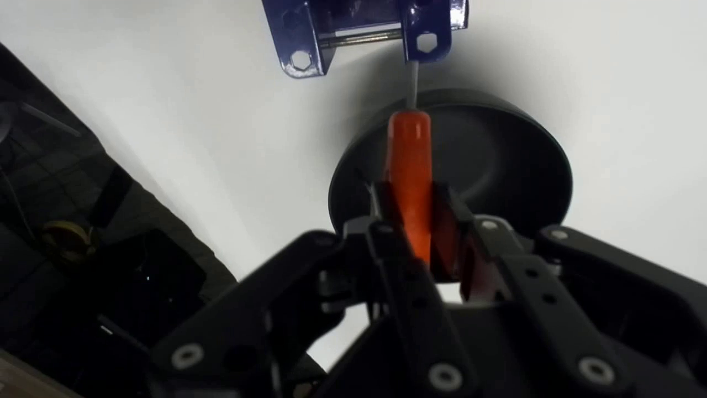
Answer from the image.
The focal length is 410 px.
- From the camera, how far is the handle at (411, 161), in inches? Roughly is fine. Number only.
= 7
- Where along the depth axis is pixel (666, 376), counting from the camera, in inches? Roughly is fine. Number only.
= 3
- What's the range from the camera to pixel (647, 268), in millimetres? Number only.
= 106
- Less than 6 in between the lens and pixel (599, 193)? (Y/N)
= N
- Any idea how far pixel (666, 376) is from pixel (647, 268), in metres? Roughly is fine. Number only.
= 0.04
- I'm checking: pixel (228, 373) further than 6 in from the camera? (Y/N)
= N
